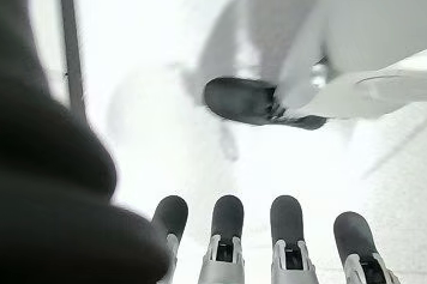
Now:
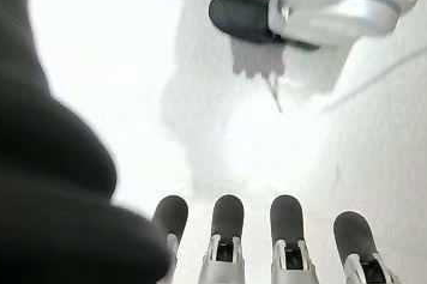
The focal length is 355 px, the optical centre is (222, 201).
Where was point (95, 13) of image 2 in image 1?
[186, 118]
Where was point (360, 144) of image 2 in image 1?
out of view
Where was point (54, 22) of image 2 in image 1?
[145, 139]
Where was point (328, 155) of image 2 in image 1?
out of view
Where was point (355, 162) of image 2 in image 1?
out of view
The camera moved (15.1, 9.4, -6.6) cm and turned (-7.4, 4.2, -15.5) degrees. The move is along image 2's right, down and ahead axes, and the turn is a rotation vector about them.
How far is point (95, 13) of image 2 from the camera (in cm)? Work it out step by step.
Match in image 1: (186, 118)
Lens distortion: small
Without the rotation = (186, 118) rotated by (7.4, -4.2, 15.5) degrees = (189, 57)
Disparity in x = 189 - 95 = 94 px
Pixels from centre = 189 - 222 = -33 px
Depth = (focal length * move right - pixels from centre * move ahead) / disparity = (355 * 15.1 - (-33) * (-6.6)) / 94 = (5360.5 - 217.8) / 94 = 5142.7 / 94 = 54.7 cm
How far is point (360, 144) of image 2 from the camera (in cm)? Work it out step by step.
Match in image 1: out of view, so can't triangulate
Estimated depth ~ 56.8 cm
